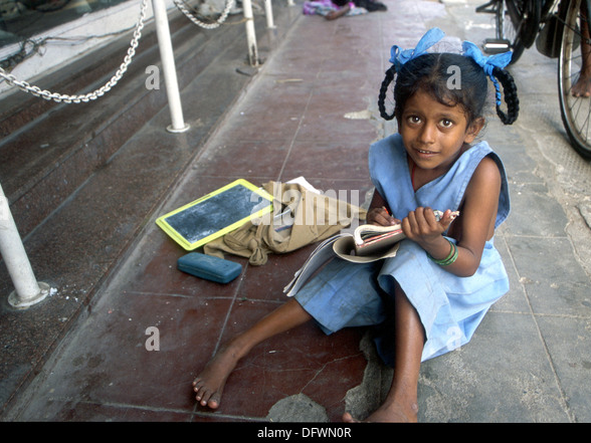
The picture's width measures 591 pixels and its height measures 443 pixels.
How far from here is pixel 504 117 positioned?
148 centimetres

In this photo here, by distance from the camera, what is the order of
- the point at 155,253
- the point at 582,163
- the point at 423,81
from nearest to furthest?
1. the point at 423,81
2. the point at 155,253
3. the point at 582,163

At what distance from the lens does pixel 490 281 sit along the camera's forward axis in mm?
1617

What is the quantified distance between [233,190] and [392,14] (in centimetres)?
453

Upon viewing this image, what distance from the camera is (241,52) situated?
181 inches

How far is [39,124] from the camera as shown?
275 cm

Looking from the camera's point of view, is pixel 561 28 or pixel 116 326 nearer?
pixel 116 326

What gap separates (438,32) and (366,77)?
281 centimetres

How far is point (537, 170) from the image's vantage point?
2735 mm

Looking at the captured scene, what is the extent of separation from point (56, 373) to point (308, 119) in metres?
2.34

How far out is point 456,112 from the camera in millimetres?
1419

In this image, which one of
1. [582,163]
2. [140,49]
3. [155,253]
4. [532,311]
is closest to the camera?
[532,311]

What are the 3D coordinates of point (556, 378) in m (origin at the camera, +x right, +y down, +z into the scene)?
(0.80, 0.48, 1.55)

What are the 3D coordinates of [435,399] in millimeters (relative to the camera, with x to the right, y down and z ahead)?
(415, 527, 1508)

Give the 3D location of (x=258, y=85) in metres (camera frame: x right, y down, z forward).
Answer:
(-0.29, -1.09, 4.10)

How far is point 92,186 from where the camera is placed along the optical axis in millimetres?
2557

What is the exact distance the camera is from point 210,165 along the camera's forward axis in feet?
9.53

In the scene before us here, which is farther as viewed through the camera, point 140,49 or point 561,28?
point 140,49

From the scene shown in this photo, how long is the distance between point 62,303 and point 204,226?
0.70m

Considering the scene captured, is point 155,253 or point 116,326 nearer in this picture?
point 116,326

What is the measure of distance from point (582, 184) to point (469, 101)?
1.52 metres

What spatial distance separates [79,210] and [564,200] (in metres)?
2.29

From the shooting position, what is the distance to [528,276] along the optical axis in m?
1.98
